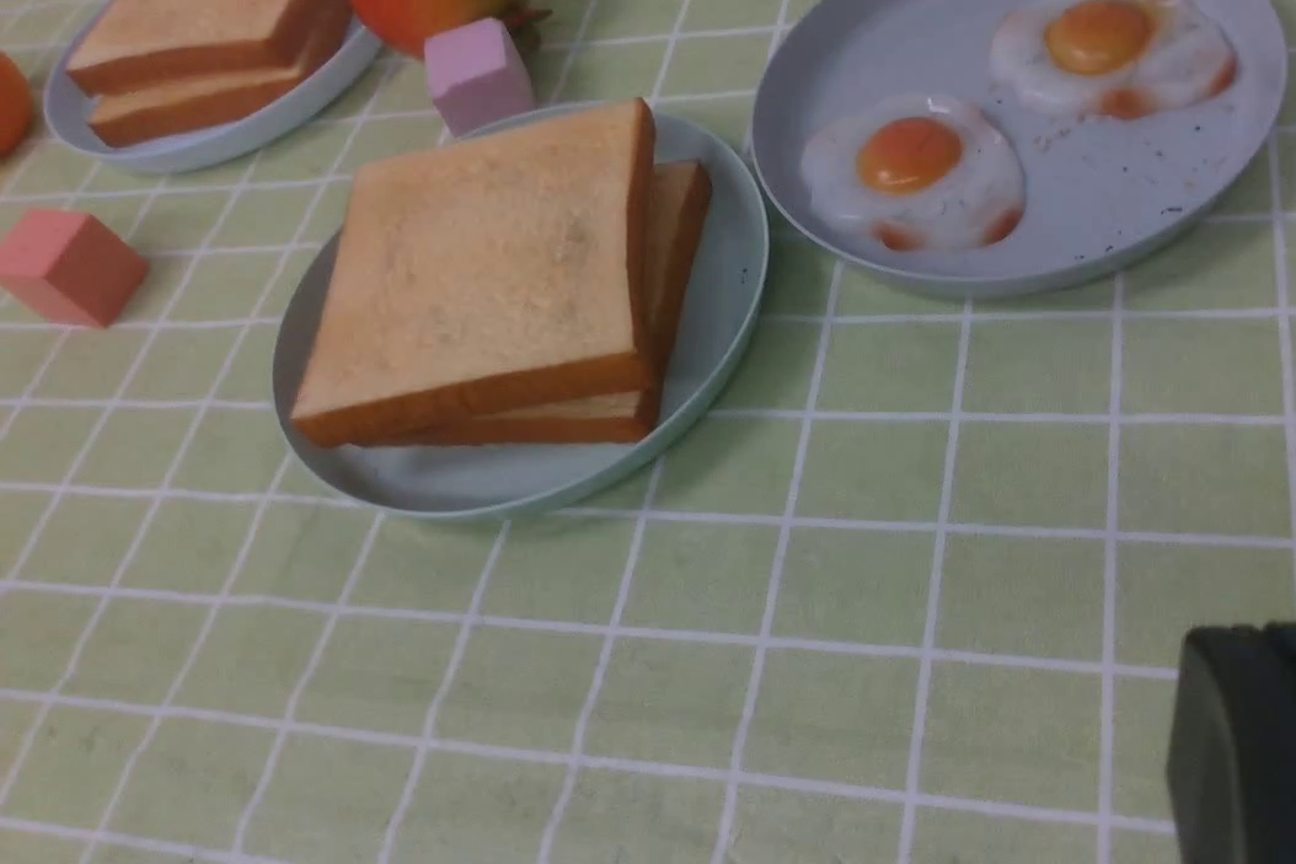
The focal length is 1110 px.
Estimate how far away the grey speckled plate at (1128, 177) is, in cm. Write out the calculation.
True size ≈ 17.8 cm
Opposite edges: (753, 138), (1265, 138)
Size in pixels = 1265 - 753 = 512 px
Distance = focal length · true size / size in pixels = 1110 · 17.8 / 512 = 38.6 cm
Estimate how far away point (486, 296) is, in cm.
36.4
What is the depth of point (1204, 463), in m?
0.321
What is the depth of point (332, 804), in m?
0.327
